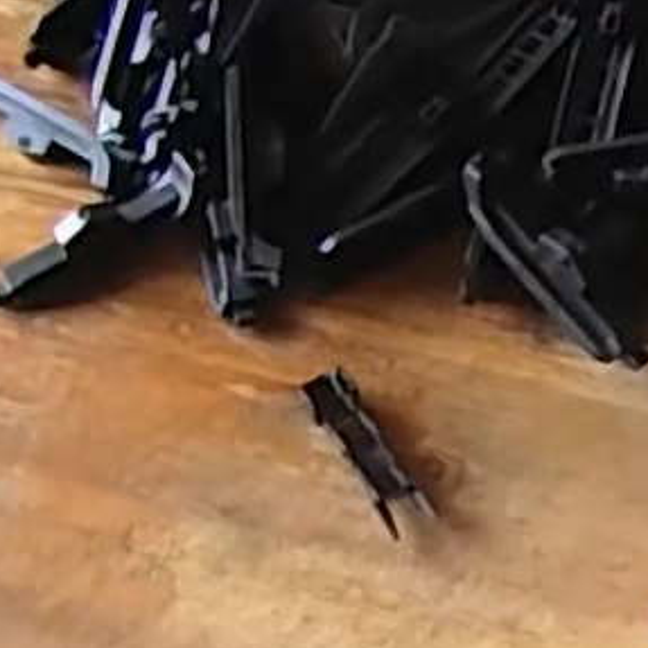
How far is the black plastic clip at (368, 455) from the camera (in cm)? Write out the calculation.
Edge pixels: (303, 383), (399, 537)
True size ≈ 5.0 cm
Apparent size = √((399 − 303)² + (537 − 383)²) = 181 px
Focal length ≈ 1420 px
Distance from the camera = focal length × true size / apparent size = 1420 × 5.0 / 181 = 39.2 cm
